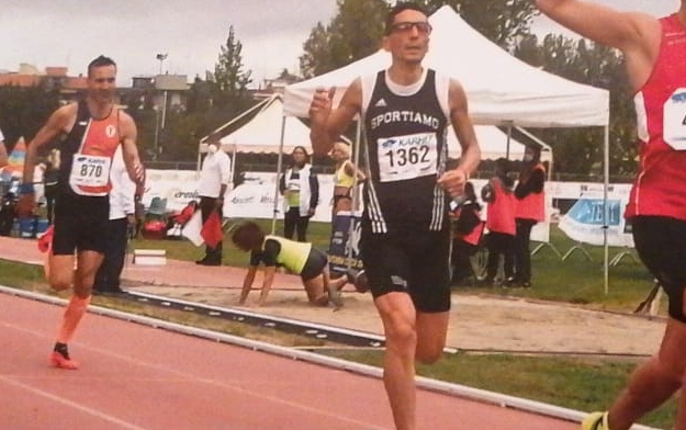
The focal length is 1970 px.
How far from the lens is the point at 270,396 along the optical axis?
448 inches

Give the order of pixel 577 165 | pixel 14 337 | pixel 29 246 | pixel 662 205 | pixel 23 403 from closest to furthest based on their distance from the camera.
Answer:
pixel 662 205, pixel 23 403, pixel 14 337, pixel 29 246, pixel 577 165

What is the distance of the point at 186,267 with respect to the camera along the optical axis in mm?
27341

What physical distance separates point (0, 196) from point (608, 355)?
103 feet

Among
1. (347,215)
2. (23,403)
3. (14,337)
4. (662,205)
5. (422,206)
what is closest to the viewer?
(662,205)

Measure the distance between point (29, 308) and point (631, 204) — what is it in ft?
38.8

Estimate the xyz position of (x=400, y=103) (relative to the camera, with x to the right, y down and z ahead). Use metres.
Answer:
(0.24, -0.47, 8.25)

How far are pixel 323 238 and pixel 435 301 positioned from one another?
103ft

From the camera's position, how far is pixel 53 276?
41.7 feet

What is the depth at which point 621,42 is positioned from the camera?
6606 millimetres

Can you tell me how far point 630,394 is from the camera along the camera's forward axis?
274 inches

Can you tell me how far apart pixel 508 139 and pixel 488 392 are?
19682 millimetres

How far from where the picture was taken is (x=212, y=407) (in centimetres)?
1068

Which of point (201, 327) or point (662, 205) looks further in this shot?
point (201, 327)

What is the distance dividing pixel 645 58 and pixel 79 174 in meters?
6.76

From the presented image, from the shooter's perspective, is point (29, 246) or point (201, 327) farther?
point (29, 246)

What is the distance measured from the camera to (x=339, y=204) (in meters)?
21.9

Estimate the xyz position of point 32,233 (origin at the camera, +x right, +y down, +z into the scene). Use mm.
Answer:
(-5817, 339, 36829)

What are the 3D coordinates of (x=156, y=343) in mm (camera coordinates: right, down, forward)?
(-1387, 958, 14623)

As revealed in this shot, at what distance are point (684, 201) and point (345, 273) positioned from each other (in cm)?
1356

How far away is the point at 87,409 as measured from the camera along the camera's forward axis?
407 inches

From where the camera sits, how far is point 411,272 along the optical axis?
27.0ft
